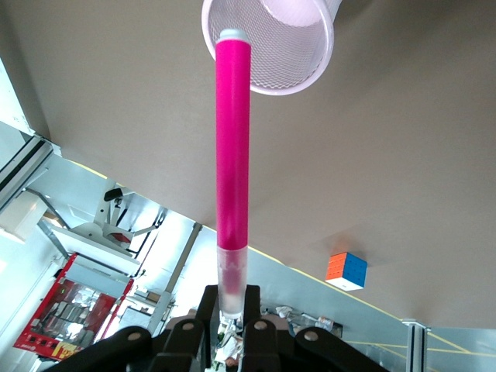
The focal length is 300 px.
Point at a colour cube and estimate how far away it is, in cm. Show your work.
Location: (346, 270)
Endpoints: (327, 267), (366, 275)
Size in the image = √((366 − 327)² + (275 − 267)²) = 40 px
Physical size ≈ 8.3 cm
Distance = focal length × physical size ÷ size in the image = 300 × 8.3 ÷ 40 = 62.2 cm
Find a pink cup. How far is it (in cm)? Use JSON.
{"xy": [294, 54], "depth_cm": 24.4}
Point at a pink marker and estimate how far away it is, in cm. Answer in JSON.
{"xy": [233, 140], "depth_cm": 11.9}
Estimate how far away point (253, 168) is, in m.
0.49
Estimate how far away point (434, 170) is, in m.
0.38
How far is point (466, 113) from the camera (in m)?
0.30
